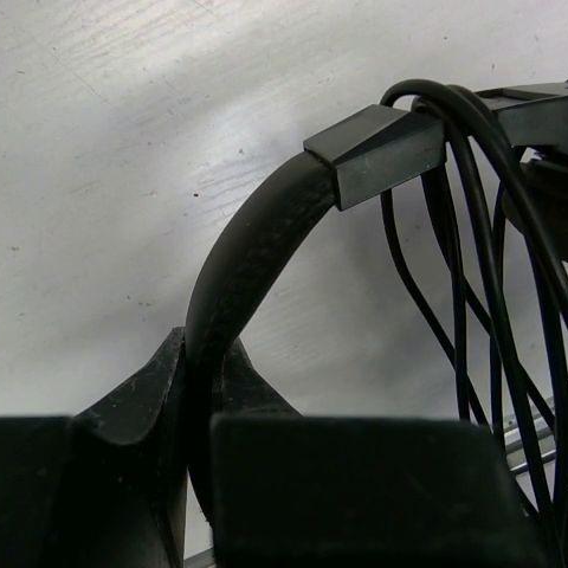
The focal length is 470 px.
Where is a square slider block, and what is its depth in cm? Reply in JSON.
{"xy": [375, 148], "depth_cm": 9.2}
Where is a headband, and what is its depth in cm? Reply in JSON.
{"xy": [251, 247], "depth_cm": 9.9}
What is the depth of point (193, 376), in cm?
11.1
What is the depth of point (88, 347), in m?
0.20
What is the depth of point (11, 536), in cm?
3.1
